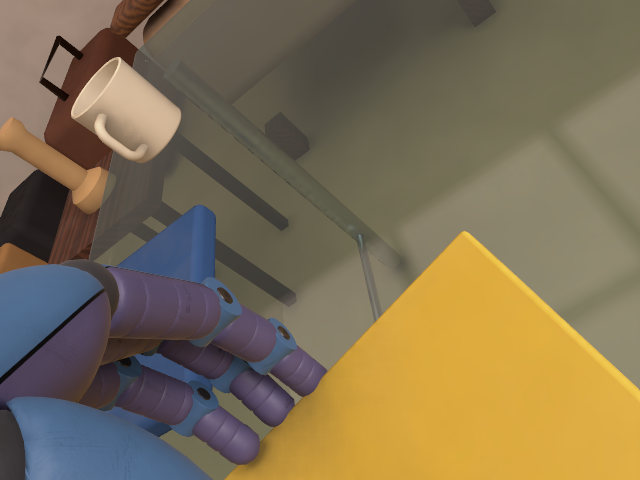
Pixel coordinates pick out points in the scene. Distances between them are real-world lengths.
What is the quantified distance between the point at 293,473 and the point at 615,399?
107 mm

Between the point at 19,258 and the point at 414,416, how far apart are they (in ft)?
6.802

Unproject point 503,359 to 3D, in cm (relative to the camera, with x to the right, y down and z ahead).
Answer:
(5.1, 3.4, 16.7)

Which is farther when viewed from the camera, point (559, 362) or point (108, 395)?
point (108, 395)

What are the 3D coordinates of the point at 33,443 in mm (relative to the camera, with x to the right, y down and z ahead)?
(-37, 27, 78)

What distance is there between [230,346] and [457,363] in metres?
0.070

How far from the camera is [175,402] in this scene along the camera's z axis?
0.200 metres

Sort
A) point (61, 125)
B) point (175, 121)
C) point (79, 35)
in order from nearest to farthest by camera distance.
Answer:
point (175, 121) → point (61, 125) → point (79, 35)

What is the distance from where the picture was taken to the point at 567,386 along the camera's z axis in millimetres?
151

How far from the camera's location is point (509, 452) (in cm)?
15.3

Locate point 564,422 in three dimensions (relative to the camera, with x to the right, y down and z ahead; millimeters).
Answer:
(61, 45, 147)

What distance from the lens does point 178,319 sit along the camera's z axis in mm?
158

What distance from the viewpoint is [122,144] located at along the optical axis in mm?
703

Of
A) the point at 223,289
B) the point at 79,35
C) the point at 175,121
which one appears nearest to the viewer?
the point at 223,289

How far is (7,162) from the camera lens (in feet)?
12.633

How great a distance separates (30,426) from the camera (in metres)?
0.079

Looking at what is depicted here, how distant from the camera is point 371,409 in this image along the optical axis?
0.190m

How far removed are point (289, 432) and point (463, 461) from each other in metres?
0.071

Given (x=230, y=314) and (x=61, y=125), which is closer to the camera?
(x=230, y=314)

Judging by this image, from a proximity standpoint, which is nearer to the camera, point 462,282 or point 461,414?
point 461,414

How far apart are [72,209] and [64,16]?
215.2cm

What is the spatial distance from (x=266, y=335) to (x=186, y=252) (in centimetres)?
31.2

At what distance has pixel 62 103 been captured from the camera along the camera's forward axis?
8.251 feet
